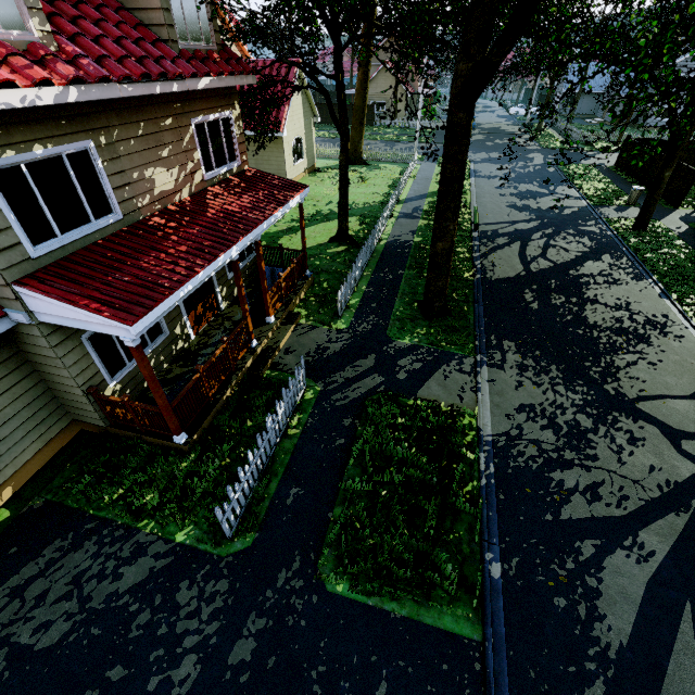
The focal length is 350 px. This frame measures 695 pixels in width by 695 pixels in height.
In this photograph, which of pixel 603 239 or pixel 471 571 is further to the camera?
pixel 603 239

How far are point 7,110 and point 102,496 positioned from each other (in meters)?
6.59

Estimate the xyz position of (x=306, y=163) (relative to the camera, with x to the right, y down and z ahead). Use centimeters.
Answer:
(-301, -1360, 2567)

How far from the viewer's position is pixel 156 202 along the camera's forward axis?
7.95m

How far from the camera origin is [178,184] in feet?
27.8

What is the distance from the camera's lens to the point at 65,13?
20.0 ft

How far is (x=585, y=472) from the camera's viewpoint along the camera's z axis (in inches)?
295

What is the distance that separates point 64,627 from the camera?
17.2ft

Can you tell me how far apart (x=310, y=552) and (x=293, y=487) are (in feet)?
4.23

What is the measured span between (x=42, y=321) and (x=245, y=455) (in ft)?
14.5

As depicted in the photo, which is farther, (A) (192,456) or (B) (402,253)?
(B) (402,253)

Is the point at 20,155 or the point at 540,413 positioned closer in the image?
the point at 20,155

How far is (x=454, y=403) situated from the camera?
352 inches

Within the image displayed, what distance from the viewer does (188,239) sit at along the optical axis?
291 inches

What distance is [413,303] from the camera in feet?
41.1

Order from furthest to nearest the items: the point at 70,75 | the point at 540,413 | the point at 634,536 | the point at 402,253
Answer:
the point at 402,253 > the point at 540,413 > the point at 634,536 > the point at 70,75

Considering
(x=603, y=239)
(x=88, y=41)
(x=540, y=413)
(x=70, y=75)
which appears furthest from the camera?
(x=603, y=239)

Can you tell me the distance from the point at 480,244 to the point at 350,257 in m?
6.62

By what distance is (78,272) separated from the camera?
5.91 m

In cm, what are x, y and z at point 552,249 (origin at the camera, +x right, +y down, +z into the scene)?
(966, -464, 1641)

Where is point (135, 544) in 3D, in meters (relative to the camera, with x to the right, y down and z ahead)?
(-3.74, 3.48, 6.13)

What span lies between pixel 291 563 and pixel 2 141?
788 centimetres

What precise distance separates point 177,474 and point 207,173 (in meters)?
7.74
